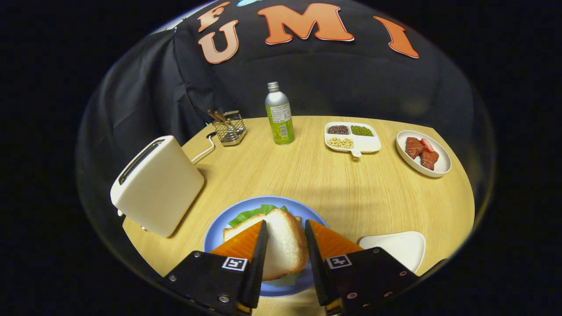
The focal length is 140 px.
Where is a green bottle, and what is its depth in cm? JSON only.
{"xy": [279, 116], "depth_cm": 34.3}
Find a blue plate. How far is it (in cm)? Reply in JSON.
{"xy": [216, 239], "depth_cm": 17.9}
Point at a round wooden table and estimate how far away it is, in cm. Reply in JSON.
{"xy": [333, 184], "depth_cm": 27.0}
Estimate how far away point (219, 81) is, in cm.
63.1
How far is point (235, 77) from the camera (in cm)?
58.2
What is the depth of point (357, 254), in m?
0.064
